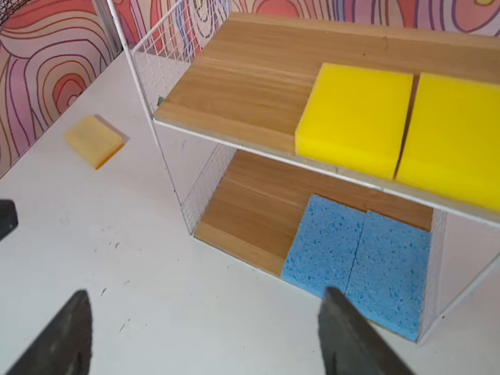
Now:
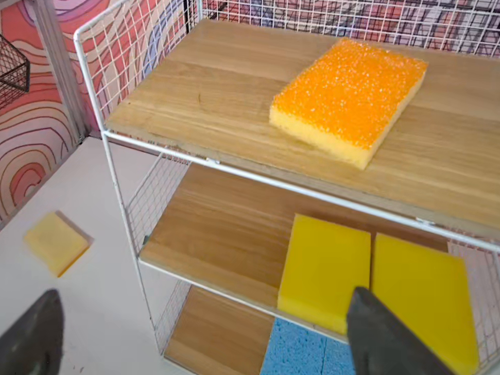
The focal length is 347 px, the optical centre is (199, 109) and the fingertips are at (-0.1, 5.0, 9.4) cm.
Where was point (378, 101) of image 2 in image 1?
out of view
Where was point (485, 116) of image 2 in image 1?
out of view
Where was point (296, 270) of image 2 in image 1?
[318, 113]
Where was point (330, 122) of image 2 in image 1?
out of view
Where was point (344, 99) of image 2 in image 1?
out of view
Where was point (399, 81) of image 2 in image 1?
out of view
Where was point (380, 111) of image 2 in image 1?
out of view
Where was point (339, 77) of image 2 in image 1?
out of view
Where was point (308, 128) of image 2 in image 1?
out of view
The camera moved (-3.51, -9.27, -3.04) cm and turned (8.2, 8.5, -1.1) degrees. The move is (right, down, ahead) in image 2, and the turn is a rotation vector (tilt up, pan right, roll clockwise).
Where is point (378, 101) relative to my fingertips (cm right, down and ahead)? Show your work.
Same point in image 1: out of view, so can't triangulate
Depth ≈ 23.5 cm
Right of the camera = (x − centre x) × depth ÷ focal length = (378 − 199) × 23.5 ÷ 347 = 12.1 cm
Down from the camera = (y − centre y) × depth ÷ focal length = (101 − 109) × 23.5 ÷ 347 = -0.5 cm
Offset = (right, down, depth) − fingertips = (12.1, -0.5, 23.5) − (-0.1, 5.0, 9.4) = (12.2, -5.5, 14.1) cm
Between the fingers? no
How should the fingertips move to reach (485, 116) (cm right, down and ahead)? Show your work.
Same point in image 1: out of view, so can't triangulate
Depth ≈ 24.7 cm
Right of the camera = (x − centre x) × depth ÷ focal length = (485 − 199) × 24.7 ÷ 347 = 20.4 cm
Down from the camera = (y − centre y) × depth ÷ focal length = (116 − 109) × 24.7 ÷ 347 = 0.5 cm
Offset = (right, down, depth) − fingertips = (20.4, 0.5, 24.7) − (-0.1, 5.0, 9.4) = (20.5, -4.5, 15.3) cm
Between the fingers? no
